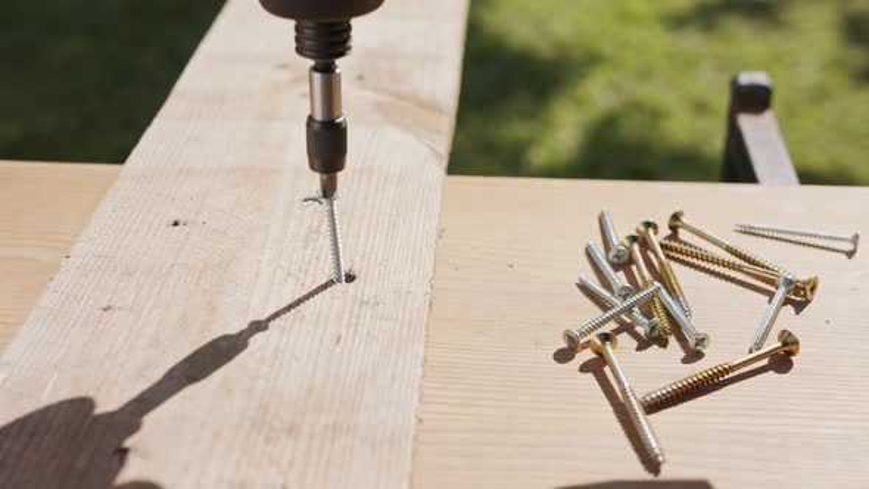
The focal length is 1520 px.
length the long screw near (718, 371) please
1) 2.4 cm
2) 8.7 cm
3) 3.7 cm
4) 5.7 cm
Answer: 4
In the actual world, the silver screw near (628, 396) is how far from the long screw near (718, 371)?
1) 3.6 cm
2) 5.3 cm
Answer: 1
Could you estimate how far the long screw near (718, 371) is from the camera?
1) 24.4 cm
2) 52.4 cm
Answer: 2
